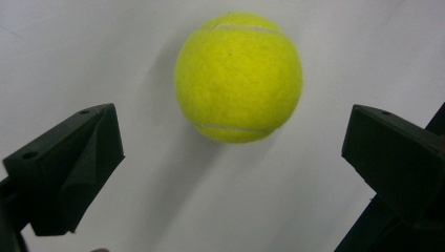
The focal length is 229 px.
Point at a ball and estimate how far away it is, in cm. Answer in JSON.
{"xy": [238, 76], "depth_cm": 9.3}
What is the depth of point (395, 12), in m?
0.159
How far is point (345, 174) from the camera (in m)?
0.180
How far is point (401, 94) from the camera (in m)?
0.172
